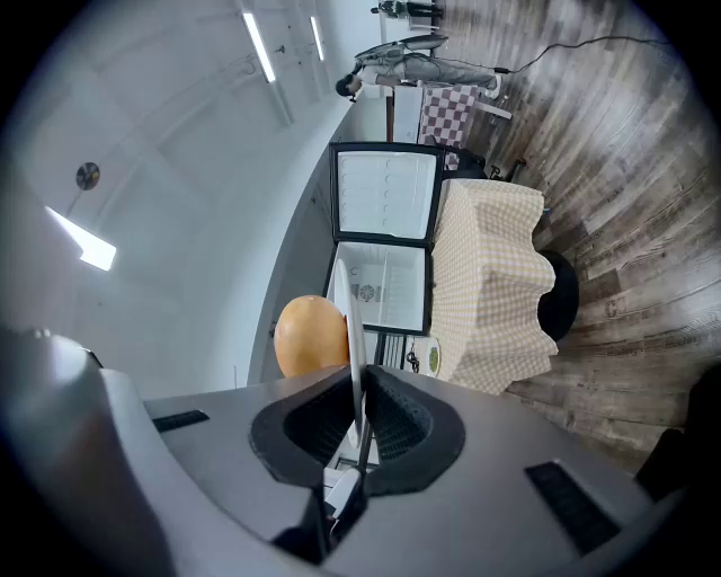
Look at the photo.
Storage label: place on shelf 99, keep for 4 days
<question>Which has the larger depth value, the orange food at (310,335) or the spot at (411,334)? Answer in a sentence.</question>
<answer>Of the two, the orange food at (310,335) and the spot at (411,334), the farther is the spot at (411,334).</answer>
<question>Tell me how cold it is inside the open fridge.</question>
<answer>I can't tell the fridge's temperature from a photo.</answer>
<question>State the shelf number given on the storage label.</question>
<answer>The label says shelf 99.</answer>
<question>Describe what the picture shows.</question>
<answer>In a sideways view, a gripper holds a white plate with a round orange item on it in front of an open fridge, beside a table with a checkered cloth, while a person stands in the background of a room with a wood-look floor.</answer>
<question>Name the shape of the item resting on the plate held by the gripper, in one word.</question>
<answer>Round</answer>
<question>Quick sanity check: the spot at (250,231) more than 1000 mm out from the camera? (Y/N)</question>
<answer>Y</answer>
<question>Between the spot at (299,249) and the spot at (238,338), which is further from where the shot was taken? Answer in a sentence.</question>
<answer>Of the two, the spot at (238,338) and the spot at (299,249), the farther is the spot at (299,249).</answer>
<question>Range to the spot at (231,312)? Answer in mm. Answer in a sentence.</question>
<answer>In this image, the depth of the spot at (231,312) is roughly 1638 mm.</answer>
